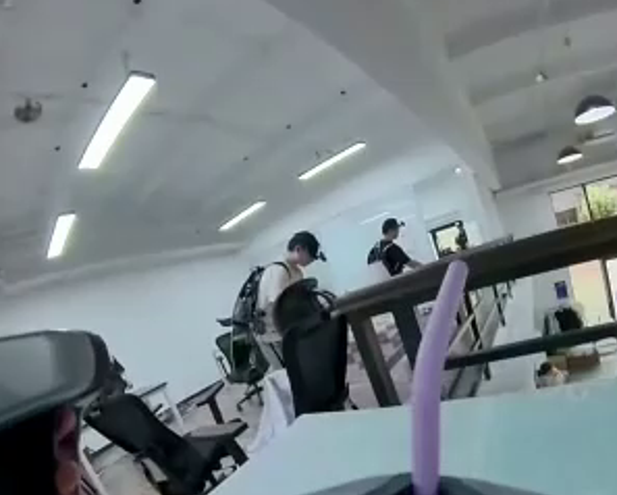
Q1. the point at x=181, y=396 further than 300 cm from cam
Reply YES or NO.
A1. YES.

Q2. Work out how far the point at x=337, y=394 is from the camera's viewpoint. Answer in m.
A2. 1.213 m.

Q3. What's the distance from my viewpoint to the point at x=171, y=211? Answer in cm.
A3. 612.9 cm.

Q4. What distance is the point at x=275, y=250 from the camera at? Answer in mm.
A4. 6286 mm.

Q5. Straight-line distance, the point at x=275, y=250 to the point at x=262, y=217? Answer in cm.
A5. 70.5 cm.

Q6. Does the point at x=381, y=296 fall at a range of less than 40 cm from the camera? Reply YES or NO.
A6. NO.

